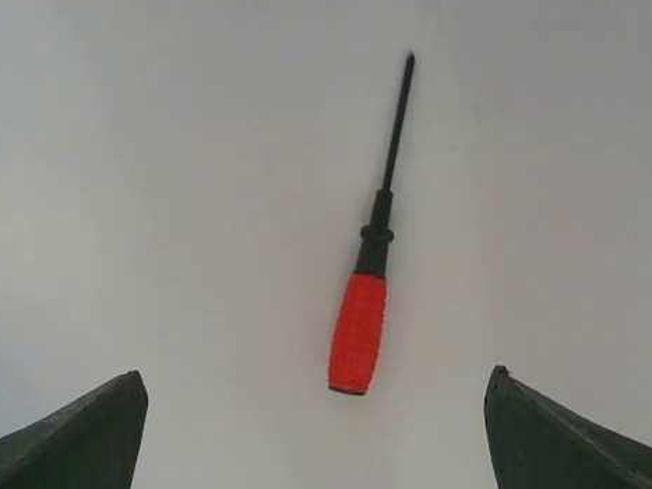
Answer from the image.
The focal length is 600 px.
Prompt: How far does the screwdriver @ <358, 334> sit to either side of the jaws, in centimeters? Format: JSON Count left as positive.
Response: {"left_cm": -1.8}

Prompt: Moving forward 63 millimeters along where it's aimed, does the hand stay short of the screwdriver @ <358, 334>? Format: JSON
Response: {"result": true}

